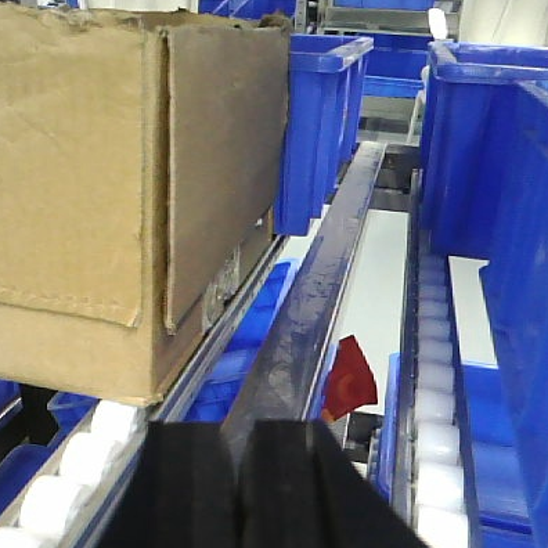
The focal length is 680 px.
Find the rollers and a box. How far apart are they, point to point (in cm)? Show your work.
Rollers: pixel (57, 493), depth ≈ 31.4 cm
Box: pixel (0, 183), depth ≈ 33.1 cm
Difference in the image plane ≈ 14.8 cm
Depth difference = 33.1 − 31.4 = 1.7 cm
Total distance = √(difference in the image plane² + depth difference²) = √(14.8² + 1.7²) = 14.9 cm
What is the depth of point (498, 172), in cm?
61.5
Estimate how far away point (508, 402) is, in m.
0.382
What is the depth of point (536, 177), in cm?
42.8
